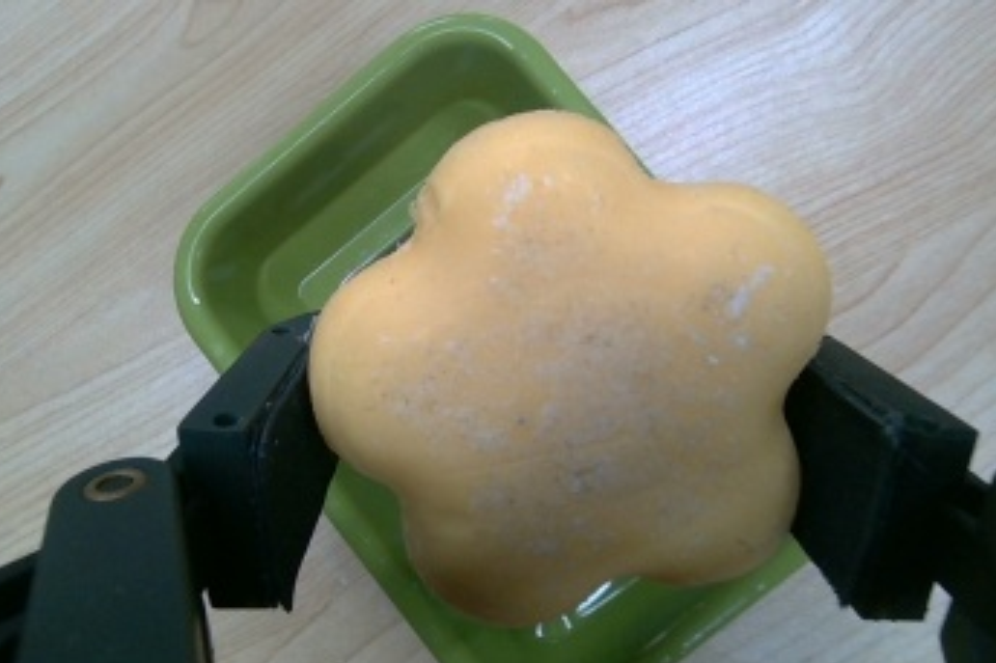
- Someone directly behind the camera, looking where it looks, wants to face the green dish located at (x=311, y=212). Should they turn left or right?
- left
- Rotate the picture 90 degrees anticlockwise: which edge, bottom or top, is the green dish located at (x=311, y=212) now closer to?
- bottom
